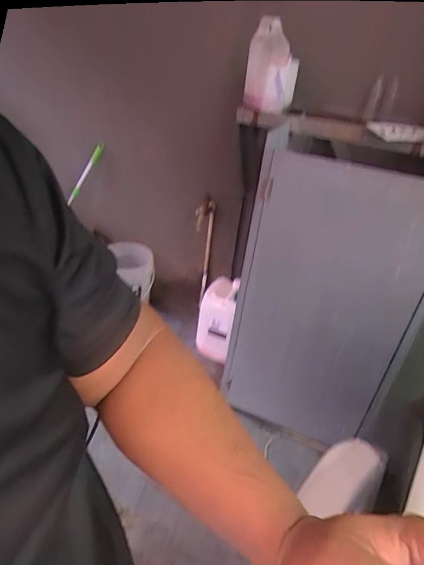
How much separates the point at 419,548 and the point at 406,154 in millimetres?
1407

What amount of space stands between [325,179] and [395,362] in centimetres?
66.6

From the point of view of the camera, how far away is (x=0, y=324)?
0.219 m

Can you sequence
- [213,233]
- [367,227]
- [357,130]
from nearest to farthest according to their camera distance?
[367,227], [357,130], [213,233]

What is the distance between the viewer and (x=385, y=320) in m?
1.345

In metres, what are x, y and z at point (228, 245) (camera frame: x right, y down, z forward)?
(0.081, -0.179, 1.971)

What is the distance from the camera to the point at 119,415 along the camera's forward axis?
1.190 ft

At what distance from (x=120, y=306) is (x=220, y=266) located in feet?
5.685

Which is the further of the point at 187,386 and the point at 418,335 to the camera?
the point at 418,335

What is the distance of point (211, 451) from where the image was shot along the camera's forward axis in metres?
0.339

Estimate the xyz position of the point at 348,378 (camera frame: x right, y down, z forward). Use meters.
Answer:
(0.490, 0.343, 1.443)

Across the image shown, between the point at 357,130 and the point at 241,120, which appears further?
the point at 241,120

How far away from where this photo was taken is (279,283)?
5.067 ft

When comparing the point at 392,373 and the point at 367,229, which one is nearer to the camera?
the point at 367,229

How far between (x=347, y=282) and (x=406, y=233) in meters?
0.253

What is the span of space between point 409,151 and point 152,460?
1379 millimetres

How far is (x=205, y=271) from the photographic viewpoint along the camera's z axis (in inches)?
84.73

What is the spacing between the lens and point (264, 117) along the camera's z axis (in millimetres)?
1416

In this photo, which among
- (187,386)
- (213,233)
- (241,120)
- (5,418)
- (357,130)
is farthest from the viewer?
(213,233)

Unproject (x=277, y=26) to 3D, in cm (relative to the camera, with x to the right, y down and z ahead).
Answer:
(20.4, -79.1, 124.6)

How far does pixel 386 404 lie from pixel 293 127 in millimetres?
1055

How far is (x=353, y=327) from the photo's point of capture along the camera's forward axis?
4.646ft

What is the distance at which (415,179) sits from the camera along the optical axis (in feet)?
3.624
